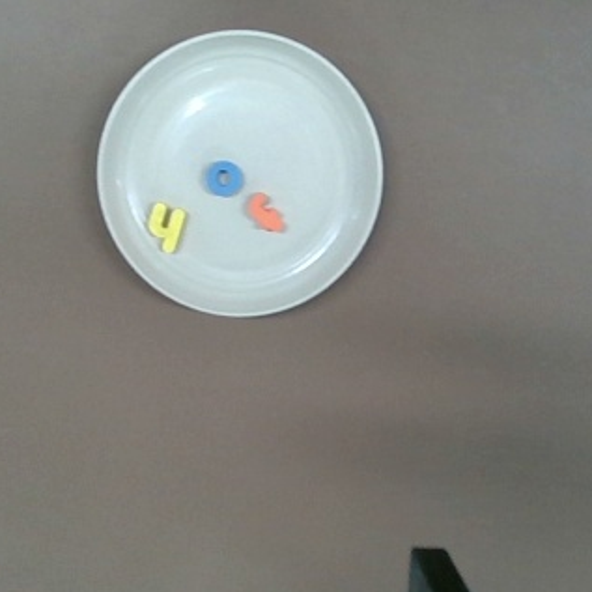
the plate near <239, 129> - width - 7.8 inches.
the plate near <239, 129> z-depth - 20.3 inches.
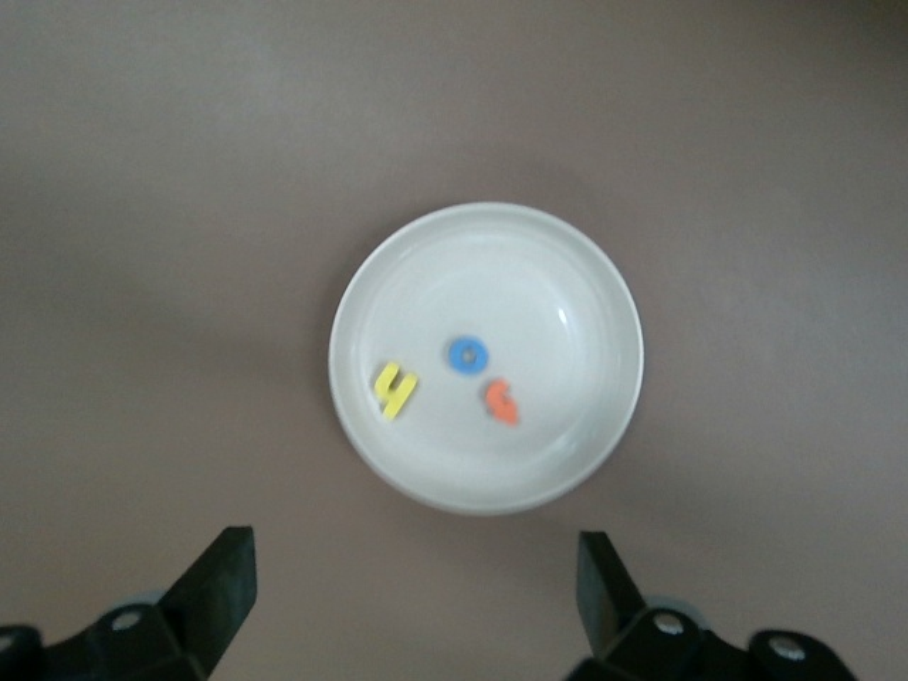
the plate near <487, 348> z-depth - 14.3 inches.
